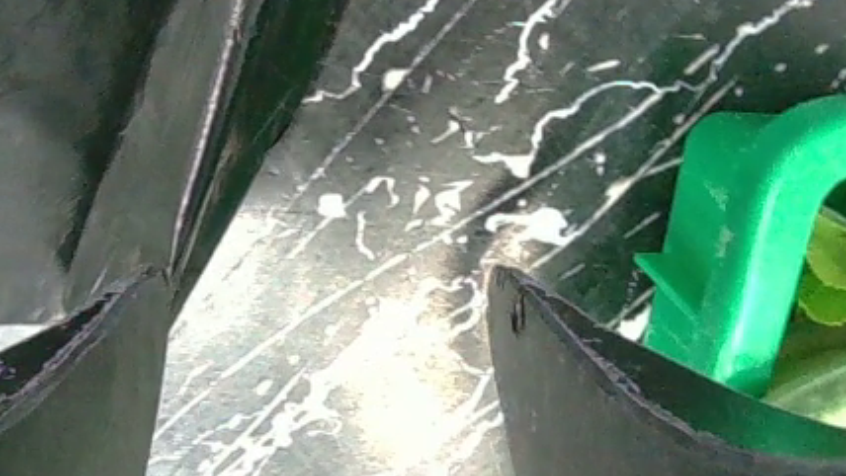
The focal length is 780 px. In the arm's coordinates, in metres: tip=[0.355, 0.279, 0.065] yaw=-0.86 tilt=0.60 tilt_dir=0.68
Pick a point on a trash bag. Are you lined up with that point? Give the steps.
Trash bag: pixel (4, 72)
Going straight down, the gripper lands at: (329, 208)
Gap right in the image ≈ -0.079 m
Gap up in the image ≈ 0.037 m
Image right, in the arm's axes = (cos(yaw), sin(yaw)) = (cos(-0.86), sin(-0.86)) = (0.652, -0.758)
Image up, in the arm's axes = (-sin(yaw), cos(yaw)) = (0.758, 0.652)
Move = gap right · image right + gap up · image up = -0.079 · (0.652, -0.758) + 0.037 · (0.758, 0.652) = (-0.023, 0.084) m
New position = tip + move = (0.355, 0.279) + (-0.023, 0.084) = (0.332, 0.363) m
Length of the move = √((-0.023)² + 0.084²) = 0.087 m
Lined up (within 0.02 m)? 0.087 ≥ 0.02, so no
